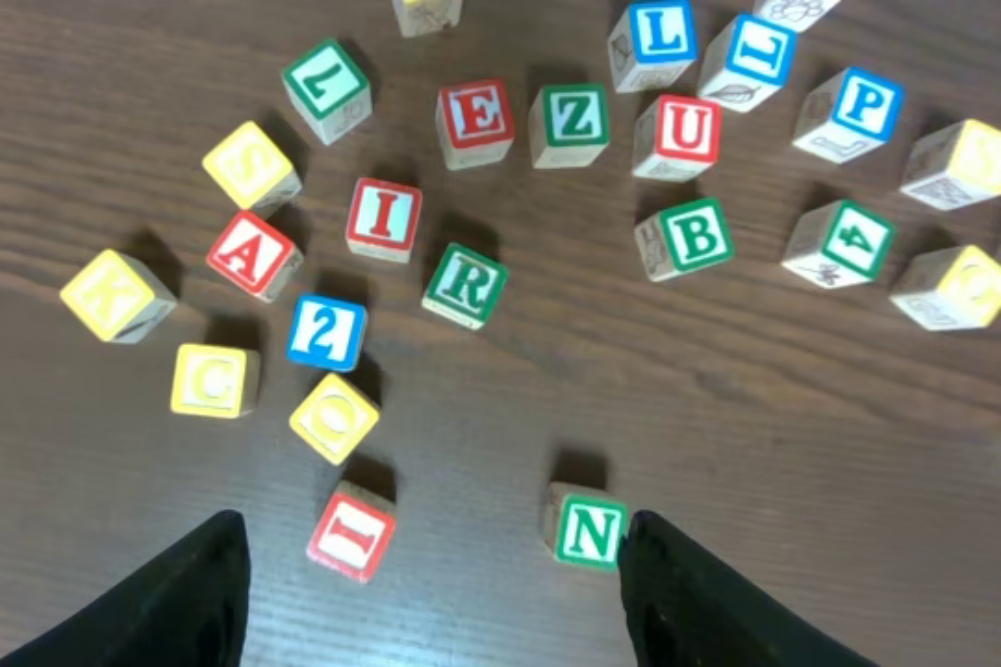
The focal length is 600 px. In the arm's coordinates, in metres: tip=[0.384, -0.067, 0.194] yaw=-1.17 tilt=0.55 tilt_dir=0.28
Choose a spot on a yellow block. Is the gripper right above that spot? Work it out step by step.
Yellow block: at (338, 415)
Spot straight below the gripper: (396, 437)
Error right in the image ≈ -0.027 m
Error up in the image ≈ 0.011 m
Image right, in the arm's axes = (cos(yaw), sin(yaw)) = (cos(-1.17), sin(-1.17)) = (0.390, -0.921)
Image up, in the arm's axes = (-sin(yaw), cos(yaw)) = (0.921, 0.390)
Move = error right × image right + error up × image up = -0.027 × (0.390, -0.921) + 0.011 × (0.921, 0.390) = (0.000, 0.029) m
Target = tip + move = (0.384, -0.067) + (0.000, 0.029) = (0.384, -0.038) m
Length of the move = √(0.000² + 0.029²) = 0.029 m
Lined up (within 0.02 m)? 0.029 ≥ 0.02, so no
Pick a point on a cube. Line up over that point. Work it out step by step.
Cube: at (959, 167)
Spot straight below the gripper: (396, 437)
Error right in the image ≈ 0.267 m
Error up in the image ≈ 0.132 m
Image right, in the arm's axes = (cos(yaw), sin(yaw)) = (cos(-1.17), sin(-1.17)) = (0.390, -0.921)
Image up, in the arm's axes = (-sin(yaw), cos(yaw)) = (0.921, 0.390)
Move = error right × image right + error up × image up = 0.267 × (0.390, -0.921) + 0.132 × (0.921, 0.390) = (0.226, -0.194) m
Target = tip + move = (0.384, -0.067) + (0.226, -0.194) = (0.610, -0.261) m
Length of the move = √(0.226² + (-0.194)²) = 0.298 m
Lined up already (within 0.02 m)? 0.298 ≥ 0.02, so no
